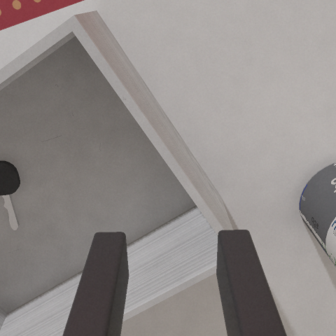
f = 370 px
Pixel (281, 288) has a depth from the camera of 324 millimeters.
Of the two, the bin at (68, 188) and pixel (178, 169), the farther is the bin at (68, 188).
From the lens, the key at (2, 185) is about 262 millimeters away.
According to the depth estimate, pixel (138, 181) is 270 millimeters from the camera.
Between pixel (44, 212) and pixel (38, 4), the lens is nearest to pixel (44, 212).
